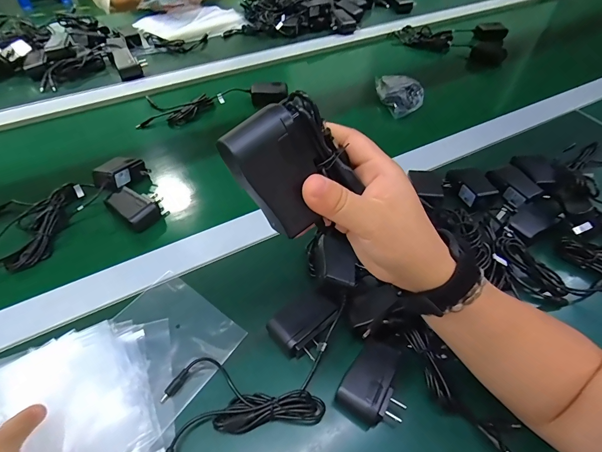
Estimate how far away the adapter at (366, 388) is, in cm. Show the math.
Opposite edges: (370, 339), (370, 427)
Actual span ≈ 8.5 cm
Span in the image = 427 - 339 = 88 px
Focal length ≈ 340 px
Distance = focal length · actual span / span in the image = 340 · 8.5 / 88 = 32.8 cm
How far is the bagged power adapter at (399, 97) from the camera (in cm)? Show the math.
Opposite edges: (377, 94), (424, 94)
Actual span ≈ 9.3 cm
Span in the image = 424 - 377 = 47 px
Distance = focal length · actual span / span in the image = 340 · 9.3 / 47 = 67.3 cm
